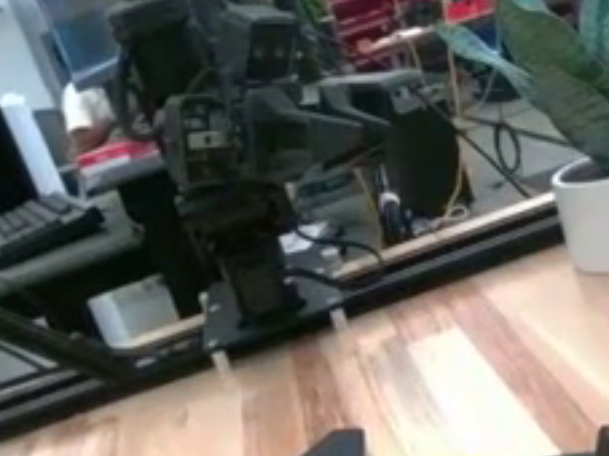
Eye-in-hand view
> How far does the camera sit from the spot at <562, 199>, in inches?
About 26.6 in.
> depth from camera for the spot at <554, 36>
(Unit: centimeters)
About 61.3 cm.
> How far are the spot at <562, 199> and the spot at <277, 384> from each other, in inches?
About 10.5 in.
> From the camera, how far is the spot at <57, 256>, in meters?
About 1.197 m.
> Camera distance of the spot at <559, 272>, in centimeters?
About 70.3 cm.
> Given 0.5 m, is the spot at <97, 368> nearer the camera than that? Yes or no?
No.
